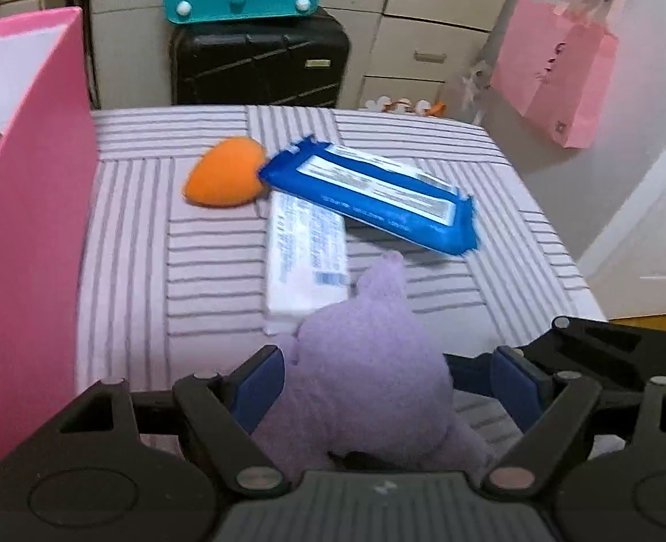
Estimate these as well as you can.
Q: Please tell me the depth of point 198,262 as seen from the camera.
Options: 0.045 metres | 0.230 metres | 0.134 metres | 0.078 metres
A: 0.230 metres
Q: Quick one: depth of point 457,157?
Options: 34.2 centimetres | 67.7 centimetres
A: 34.2 centimetres
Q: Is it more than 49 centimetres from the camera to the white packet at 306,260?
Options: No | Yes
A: No
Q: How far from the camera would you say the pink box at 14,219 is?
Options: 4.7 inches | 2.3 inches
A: 4.7 inches
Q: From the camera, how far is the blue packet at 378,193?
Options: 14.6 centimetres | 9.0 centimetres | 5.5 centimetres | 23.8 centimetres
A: 23.8 centimetres
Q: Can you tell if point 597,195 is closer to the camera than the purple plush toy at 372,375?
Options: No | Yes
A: No
